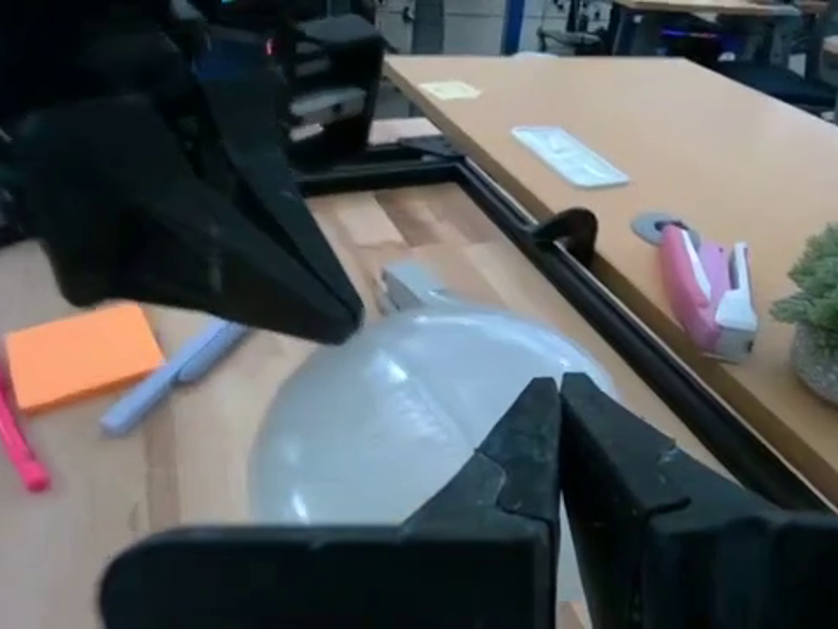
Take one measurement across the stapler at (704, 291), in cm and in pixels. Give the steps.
Physical size ≈ 6.5 cm
Opposite edges: (670, 296), (749, 285)
Apparent size = √((749 - 670)² + (296 - 285)²) = 80 px
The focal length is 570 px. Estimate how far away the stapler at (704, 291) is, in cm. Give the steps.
Distance from the camera = focal length · physical size / apparent size = 570 · 6.5 / 80 = 46.3 cm
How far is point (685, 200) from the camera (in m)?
0.68
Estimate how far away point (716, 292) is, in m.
0.47
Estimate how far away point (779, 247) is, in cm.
61.3
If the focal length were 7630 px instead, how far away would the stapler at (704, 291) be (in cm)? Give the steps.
Distance from the camera = focal length · physical size / apparent size = 7630 · 6.5 / 80 = 619.9 cm
